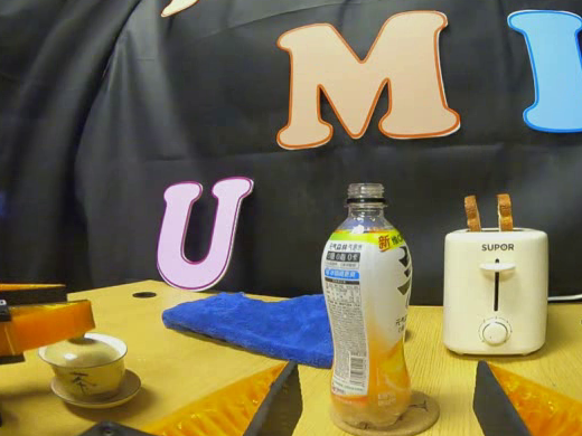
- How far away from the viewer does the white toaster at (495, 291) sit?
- 35.0 centimeters.
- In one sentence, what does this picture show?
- It shows a tabletop with a teacup, a blue cloth, a bottle and a toaster in front of a black backdrop decorated with large letters.
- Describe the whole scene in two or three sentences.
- A light wooden table holds a teacup on a saucer, a blue cloth, a plastic bottle on a round coaster and a cream-white toaster with two slices of bread sticking out. Behind it hangs a black fabric backdrop with large colourful letters on it. Orange and black gripper parts show along the lower edge and at the left.
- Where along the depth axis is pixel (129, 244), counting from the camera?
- 104.0 centimeters.
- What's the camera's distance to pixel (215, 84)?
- 90.1 centimeters.
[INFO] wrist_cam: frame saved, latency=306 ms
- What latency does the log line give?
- 306 ms
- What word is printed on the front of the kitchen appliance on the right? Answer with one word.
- SUPOR
